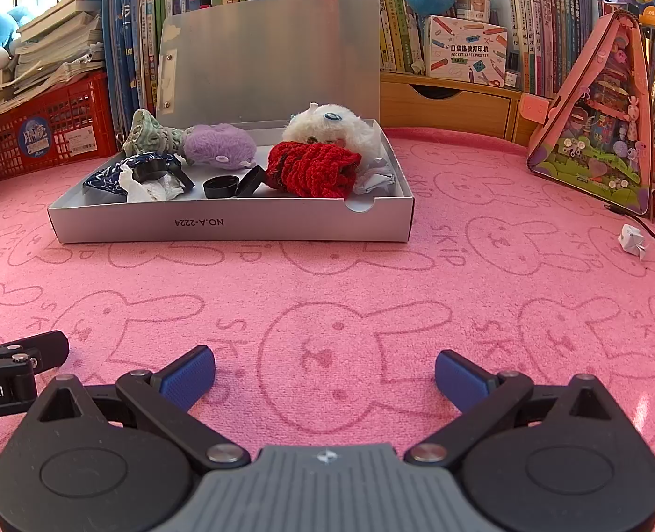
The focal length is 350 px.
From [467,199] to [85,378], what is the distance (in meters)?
0.321

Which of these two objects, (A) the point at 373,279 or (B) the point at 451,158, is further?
(B) the point at 451,158

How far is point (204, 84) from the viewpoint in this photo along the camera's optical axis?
1.357 ft

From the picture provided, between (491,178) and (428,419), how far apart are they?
0.987ft

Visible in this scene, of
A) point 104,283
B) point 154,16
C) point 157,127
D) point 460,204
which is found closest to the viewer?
point 104,283

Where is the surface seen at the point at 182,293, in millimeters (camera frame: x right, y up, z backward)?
(-86, -16, -194)

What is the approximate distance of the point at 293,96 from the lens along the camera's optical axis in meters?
0.419

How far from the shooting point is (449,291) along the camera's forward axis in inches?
7.82

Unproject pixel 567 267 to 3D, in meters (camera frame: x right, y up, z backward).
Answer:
(0.181, -0.001, -0.217)

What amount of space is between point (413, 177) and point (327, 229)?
0.500ft

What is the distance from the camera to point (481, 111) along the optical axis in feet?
1.413

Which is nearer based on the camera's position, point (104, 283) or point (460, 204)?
point (104, 283)

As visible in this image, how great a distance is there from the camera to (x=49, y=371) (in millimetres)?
127

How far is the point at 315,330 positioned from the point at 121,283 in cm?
13.3

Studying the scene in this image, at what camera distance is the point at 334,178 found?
0.244 metres

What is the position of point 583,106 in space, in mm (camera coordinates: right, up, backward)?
(302, 189, -296)

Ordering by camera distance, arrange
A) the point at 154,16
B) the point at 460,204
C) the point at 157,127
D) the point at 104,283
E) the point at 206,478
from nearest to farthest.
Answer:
1. the point at 206,478
2. the point at 104,283
3. the point at 460,204
4. the point at 157,127
5. the point at 154,16

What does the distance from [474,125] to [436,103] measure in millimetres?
65

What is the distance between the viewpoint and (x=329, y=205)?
0.218m

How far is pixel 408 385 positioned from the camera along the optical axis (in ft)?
0.482

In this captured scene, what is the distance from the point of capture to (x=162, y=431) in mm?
61

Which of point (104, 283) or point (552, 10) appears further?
point (552, 10)

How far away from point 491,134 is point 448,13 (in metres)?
0.194
